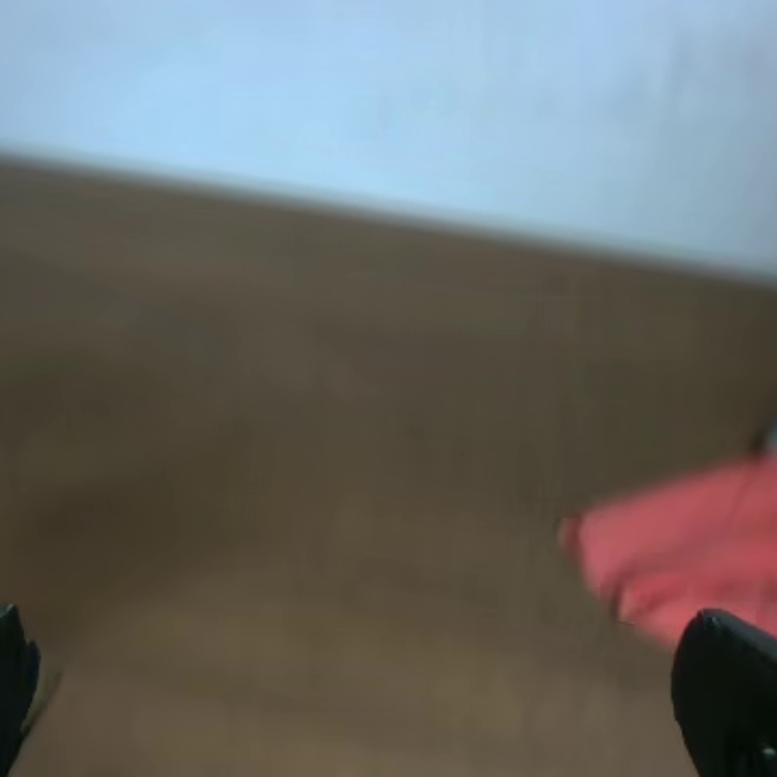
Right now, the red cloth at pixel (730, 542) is 43.7cm from the gripper tips.
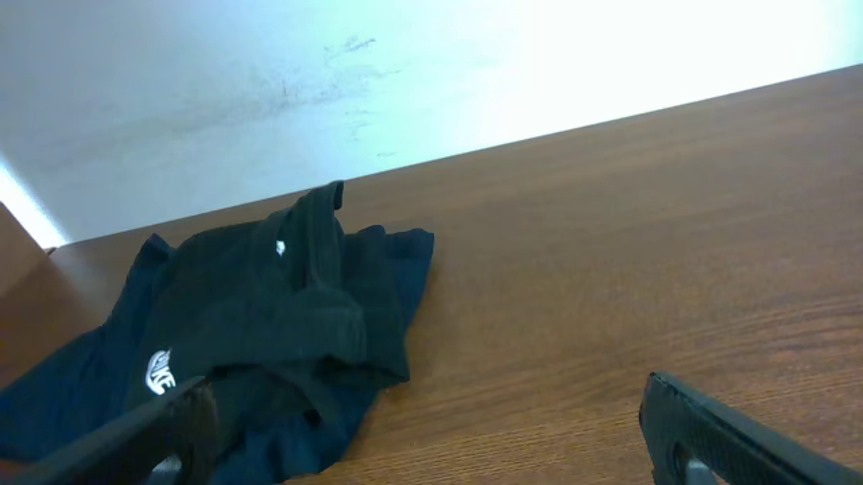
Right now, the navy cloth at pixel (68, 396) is 35.1cm from the gripper tips.
